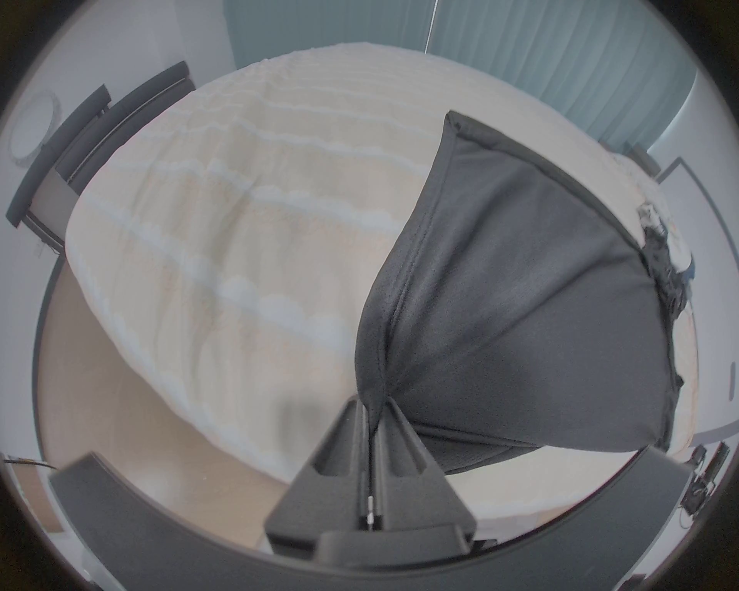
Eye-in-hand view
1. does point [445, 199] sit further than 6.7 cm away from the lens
Yes
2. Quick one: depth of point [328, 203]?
12.9 cm
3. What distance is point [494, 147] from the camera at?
16.7 cm
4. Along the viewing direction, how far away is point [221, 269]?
10.4 cm
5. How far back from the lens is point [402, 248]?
11.8 cm
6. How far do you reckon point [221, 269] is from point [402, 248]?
11.0 cm
